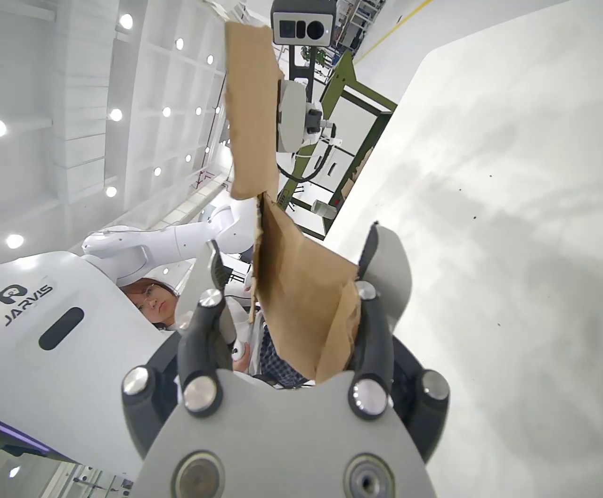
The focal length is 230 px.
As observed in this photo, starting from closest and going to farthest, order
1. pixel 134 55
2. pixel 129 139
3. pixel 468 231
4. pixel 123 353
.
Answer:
pixel 468 231 < pixel 123 353 < pixel 134 55 < pixel 129 139

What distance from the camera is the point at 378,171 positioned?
0.532 metres

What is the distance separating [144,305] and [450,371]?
36.43 inches

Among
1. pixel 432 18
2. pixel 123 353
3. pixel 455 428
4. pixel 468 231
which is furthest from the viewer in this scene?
pixel 432 18

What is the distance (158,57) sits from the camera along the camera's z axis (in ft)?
12.920

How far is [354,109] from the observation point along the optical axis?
110.6 centimetres

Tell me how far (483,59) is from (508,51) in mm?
49

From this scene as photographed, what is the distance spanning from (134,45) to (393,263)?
17.715 ft

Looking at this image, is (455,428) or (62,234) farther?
(62,234)

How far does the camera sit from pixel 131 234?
489 mm

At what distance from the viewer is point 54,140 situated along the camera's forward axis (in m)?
3.094

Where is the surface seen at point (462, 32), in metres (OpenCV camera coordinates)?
(1.136, -1.374, 1.330)

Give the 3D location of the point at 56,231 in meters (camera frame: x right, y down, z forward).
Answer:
(-3.906, -0.105, 3.460)

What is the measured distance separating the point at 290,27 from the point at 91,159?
503.7 centimetres

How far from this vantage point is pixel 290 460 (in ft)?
0.151

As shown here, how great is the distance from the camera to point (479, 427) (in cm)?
17.0

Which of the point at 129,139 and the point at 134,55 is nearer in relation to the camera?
the point at 134,55

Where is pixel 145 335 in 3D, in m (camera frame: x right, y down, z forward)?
(-0.258, 0.171, 0.380)

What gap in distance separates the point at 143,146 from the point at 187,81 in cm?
181.9

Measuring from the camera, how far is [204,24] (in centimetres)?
456.0

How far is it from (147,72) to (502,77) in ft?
17.761

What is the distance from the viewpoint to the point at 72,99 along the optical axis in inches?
120.14

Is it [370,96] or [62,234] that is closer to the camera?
[370,96]
